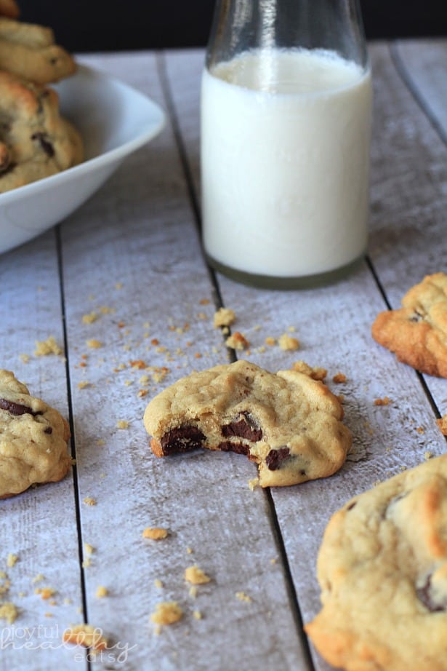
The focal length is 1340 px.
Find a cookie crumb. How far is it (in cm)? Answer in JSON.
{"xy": [85, 637], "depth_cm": 39.4}
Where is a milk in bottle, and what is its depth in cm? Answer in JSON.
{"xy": [286, 162], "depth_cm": 52.4}
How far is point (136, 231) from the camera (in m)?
0.61
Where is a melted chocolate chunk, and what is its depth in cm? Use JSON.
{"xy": [182, 439], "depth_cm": 45.9}
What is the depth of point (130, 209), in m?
0.63
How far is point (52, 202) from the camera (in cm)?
53.7
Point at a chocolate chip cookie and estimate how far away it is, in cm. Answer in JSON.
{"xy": [253, 421], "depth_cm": 45.5}
